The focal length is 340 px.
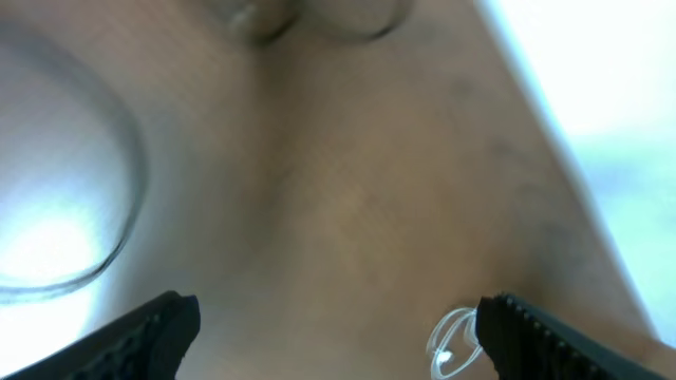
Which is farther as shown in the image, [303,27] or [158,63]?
[303,27]

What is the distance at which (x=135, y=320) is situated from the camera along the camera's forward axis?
0.243 feet

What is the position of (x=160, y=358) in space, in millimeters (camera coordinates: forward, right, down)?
(83, -44, 41)

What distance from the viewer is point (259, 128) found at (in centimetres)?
32.6

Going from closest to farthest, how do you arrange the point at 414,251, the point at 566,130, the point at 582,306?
the point at 414,251 < the point at 566,130 < the point at 582,306

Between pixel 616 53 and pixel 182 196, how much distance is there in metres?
0.47

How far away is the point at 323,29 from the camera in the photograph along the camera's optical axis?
1.085 ft

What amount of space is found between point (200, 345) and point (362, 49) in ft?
1.14

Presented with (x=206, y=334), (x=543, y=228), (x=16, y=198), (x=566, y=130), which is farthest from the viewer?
(x=543, y=228)

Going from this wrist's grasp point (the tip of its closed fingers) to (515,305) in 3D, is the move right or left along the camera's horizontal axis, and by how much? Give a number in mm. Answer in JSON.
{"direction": "right", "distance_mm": 44}

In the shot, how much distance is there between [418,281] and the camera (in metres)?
0.46

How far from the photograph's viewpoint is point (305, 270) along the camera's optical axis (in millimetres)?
384

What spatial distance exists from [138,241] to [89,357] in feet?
0.91

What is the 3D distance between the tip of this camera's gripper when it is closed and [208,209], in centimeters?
25.9

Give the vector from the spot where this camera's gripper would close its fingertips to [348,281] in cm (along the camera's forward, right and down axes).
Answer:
(31.7, 1.0, 7.5)

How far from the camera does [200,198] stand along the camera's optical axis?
1.040 ft

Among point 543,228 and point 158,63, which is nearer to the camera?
point 158,63

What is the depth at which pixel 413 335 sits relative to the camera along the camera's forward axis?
0.48 m

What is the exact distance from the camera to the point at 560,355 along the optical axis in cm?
6.7

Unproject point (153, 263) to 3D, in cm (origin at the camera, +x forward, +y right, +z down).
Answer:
(31.3, -17.2, 6.7)

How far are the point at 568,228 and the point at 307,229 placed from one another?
483 millimetres

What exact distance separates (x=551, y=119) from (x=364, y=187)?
1.039 feet

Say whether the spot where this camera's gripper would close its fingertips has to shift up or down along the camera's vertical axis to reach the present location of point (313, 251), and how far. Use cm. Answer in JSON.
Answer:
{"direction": "down", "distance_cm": 3.4}

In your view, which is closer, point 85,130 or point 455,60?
point 85,130

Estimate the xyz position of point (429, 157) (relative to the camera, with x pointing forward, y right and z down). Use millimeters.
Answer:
(423, 109, -41)

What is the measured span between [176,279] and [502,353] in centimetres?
31.0

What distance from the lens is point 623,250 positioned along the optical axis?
2.139ft
